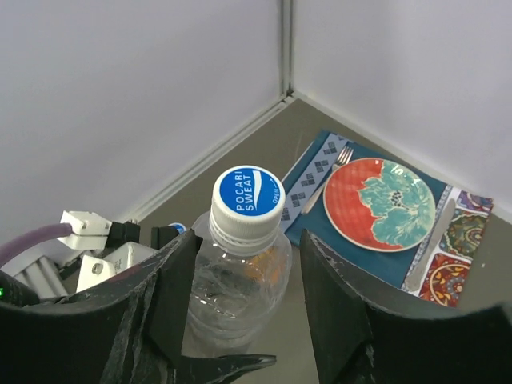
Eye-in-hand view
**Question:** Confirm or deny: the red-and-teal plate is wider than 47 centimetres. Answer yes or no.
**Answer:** no

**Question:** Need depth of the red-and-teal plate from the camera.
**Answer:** About 64.3 centimetres.

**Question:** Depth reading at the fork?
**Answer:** About 72.0 centimetres.

